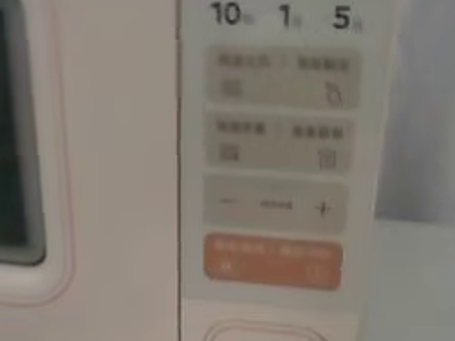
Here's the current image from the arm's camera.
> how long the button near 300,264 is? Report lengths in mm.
It measures roughly 57 mm.
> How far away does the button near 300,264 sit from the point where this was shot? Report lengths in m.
It's roughly 0.302 m from the lens.
